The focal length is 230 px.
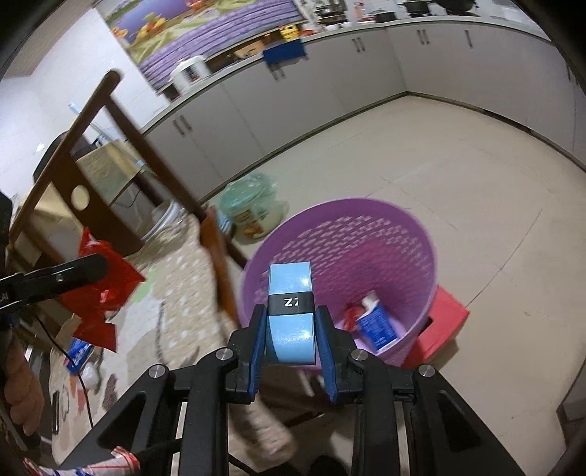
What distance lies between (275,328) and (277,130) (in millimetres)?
1631

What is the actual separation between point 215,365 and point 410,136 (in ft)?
4.693

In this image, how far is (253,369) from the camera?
0.071m

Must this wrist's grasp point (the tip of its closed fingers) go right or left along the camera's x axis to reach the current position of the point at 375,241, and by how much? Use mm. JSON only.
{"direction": "right", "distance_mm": 120}

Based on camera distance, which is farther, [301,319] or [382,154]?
[382,154]

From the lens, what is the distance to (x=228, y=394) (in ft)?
0.199

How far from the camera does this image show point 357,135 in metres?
1.289

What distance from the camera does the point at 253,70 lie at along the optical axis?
1.116 meters

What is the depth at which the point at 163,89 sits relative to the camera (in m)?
1.340

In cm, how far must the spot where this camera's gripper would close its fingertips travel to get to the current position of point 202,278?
17.6

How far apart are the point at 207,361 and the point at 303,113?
67.77 inches

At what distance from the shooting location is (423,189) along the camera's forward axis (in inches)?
30.61

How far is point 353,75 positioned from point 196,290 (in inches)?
73.65

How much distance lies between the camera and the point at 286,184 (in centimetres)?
123.2

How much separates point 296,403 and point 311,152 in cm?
140.3

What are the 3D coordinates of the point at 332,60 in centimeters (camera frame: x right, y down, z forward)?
(32.5, -141.4, 118.9)

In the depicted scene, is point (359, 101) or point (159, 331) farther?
point (359, 101)

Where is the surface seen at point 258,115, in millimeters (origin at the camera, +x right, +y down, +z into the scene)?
(-204, -946, 1340)

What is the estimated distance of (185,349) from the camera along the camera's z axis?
207mm

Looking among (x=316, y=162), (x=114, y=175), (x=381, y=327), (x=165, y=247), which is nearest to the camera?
(x=381, y=327)

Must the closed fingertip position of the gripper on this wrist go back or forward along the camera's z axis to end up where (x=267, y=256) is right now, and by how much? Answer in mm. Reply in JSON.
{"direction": "forward", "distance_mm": 161}

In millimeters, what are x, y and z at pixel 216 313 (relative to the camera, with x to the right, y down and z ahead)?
(-73, 62, 214)

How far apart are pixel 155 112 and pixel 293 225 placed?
80.33 inches

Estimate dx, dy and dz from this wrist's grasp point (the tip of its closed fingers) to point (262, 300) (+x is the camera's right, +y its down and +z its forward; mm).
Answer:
(-32, 22, 140)

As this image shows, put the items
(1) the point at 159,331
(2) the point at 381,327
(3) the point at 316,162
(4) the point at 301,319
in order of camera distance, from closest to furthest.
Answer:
(4) the point at 301,319 < (1) the point at 159,331 < (2) the point at 381,327 < (3) the point at 316,162

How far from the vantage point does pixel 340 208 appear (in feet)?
0.946

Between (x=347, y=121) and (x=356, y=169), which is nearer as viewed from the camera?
(x=356, y=169)
